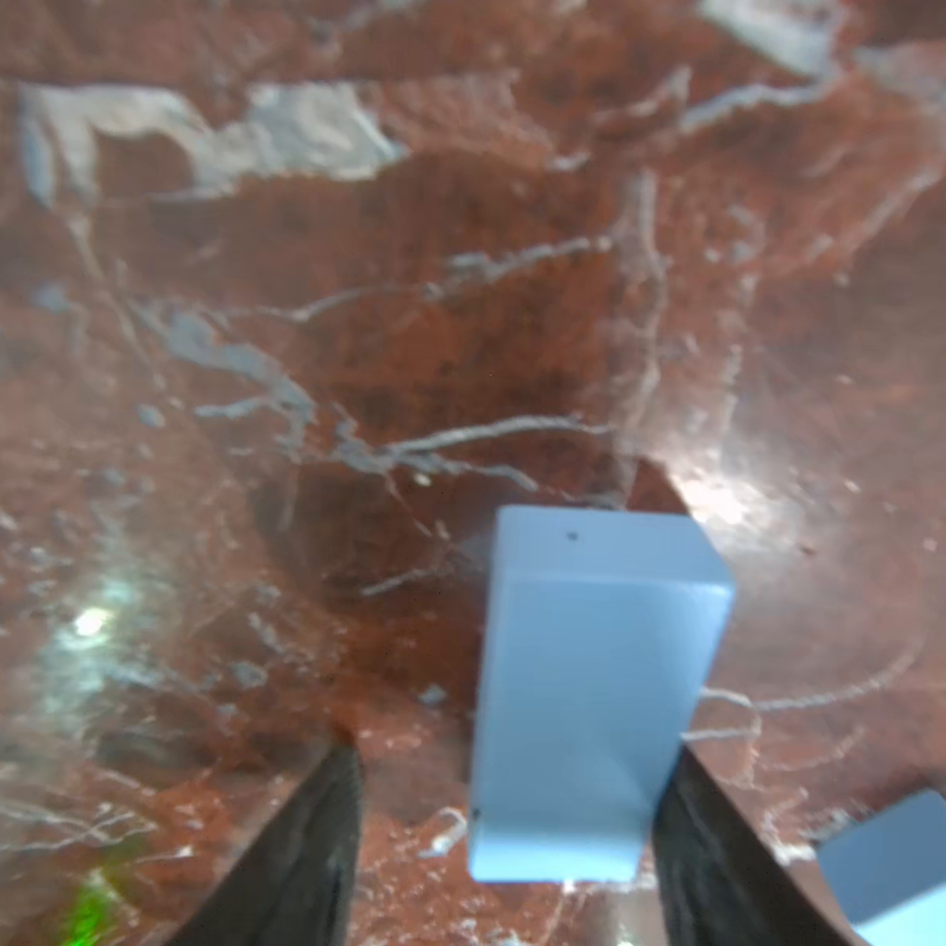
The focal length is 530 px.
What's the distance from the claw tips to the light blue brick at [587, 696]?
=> approximately 3.5 cm
